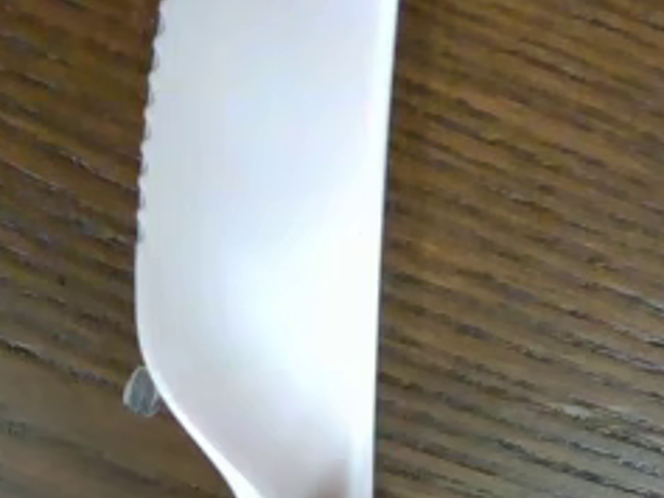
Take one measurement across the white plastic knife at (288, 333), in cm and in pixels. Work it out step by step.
True span ≈ 2.2 cm
Endpoints: (139, 327), (377, 337)
Span in the image = √((377 − 139)² + (337 − 327)²) = 238 px
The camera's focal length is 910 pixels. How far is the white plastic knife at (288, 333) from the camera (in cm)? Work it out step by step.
Depth = focal length × true span / span in the image = 910 × 2.2 / 238 = 8.4 cm
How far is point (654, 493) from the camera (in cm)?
9.3
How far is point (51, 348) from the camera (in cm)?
8.8
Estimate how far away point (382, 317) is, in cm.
8.7
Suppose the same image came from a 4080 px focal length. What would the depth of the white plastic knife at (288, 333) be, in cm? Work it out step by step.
Depth = focal length × true span / span in the image = 4080 × 2.2 / 238 = 37.7 cm
